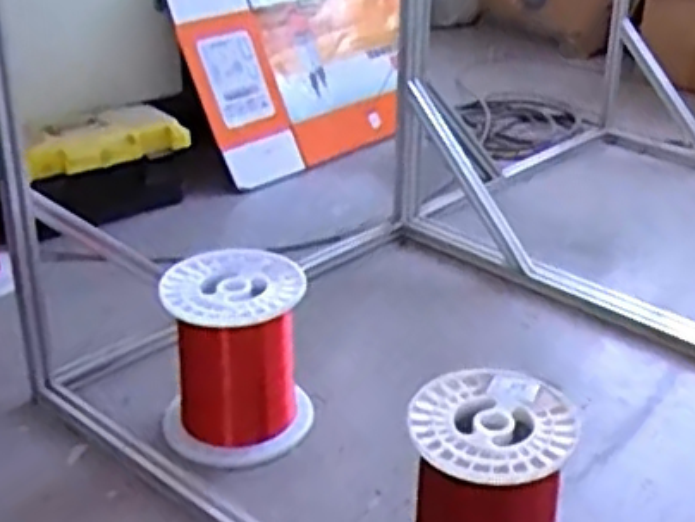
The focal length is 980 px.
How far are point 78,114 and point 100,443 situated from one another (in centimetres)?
88.0

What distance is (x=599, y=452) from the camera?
141.0cm

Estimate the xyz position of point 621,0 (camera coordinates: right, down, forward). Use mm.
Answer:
(679, -646, 2353)

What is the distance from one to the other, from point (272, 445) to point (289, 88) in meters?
1.060

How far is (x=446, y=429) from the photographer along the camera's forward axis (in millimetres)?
1100

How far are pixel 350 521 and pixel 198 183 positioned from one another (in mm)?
1009

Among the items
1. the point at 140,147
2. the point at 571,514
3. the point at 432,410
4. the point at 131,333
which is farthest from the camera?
the point at 140,147

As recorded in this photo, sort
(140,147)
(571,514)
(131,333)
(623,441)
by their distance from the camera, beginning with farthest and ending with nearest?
(140,147), (131,333), (623,441), (571,514)

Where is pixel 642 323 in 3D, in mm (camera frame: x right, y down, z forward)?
(522, 111, 1696)

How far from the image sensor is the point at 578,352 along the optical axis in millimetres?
1612

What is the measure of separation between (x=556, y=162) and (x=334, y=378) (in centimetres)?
98.4

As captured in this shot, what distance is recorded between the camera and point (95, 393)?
60.14 inches

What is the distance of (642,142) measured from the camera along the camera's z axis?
7.874 feet

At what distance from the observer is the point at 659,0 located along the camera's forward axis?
8.994ft

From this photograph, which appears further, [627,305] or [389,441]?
[627,305]

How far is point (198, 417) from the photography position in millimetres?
1426

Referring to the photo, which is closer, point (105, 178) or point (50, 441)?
point (50, 441)

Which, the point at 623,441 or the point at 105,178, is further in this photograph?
the point at 105,178

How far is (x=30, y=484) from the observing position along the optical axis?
1.368 m

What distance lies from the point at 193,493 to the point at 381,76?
1.462 meters

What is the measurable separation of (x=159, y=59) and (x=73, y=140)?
355mm

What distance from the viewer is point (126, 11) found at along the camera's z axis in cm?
204.5

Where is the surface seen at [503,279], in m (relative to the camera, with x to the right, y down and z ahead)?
(0.286, 0.035, 1.787)
